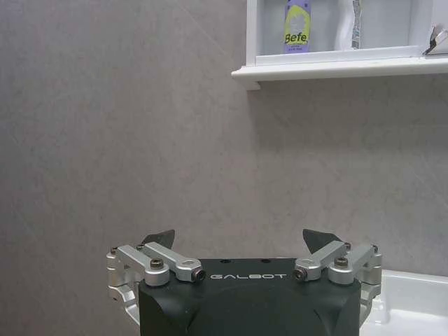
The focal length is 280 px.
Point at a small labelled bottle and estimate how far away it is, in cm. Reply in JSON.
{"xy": [297, 13], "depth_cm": 47.4}
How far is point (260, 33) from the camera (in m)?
0.525
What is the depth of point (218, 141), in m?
0.625
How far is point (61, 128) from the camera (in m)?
0.739
